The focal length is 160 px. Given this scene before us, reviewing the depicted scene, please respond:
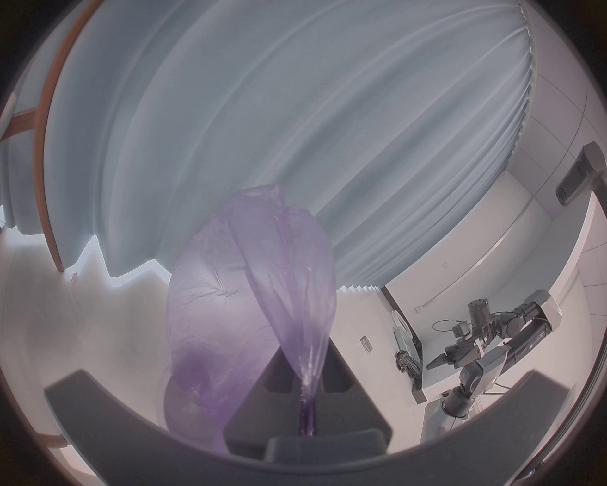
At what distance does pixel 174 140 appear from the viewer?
202 millimetres

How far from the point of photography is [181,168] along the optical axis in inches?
10.79

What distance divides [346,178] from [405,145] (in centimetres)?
26.3

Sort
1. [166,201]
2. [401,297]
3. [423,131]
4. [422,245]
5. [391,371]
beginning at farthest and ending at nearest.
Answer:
[401,297] > [422,245] > [391,371] > [423,131] > [166,201]

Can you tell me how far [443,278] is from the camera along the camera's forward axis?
5.347 feet

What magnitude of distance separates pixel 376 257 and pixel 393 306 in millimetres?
1343

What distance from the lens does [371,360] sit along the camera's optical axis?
87.6 cm

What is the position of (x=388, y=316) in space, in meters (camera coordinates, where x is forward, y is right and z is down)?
(1.617, 0.942, 0.805)

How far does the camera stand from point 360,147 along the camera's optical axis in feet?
1.10

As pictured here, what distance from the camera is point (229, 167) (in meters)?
0.27

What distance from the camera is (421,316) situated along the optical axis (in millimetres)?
1689

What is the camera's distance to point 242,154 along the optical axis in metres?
0.26

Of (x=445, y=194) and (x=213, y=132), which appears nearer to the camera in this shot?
(x=213, y=132)

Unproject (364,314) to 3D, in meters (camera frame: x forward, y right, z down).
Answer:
(1.275, 0.518, 0.601)

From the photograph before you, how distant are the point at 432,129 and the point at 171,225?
80.9 centimetres

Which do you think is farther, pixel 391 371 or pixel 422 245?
pixel 422 245

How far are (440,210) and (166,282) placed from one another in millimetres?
1501

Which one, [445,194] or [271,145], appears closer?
[271,145]

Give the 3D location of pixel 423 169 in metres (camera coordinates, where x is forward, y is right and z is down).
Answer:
(0.531, 0.480, -0.299)

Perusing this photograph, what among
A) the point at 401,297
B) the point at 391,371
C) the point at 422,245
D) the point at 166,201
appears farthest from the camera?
the point at 401,297

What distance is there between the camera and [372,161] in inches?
17.80

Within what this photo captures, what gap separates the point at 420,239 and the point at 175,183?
1.58 meters

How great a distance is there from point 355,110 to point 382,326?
1.62 metres
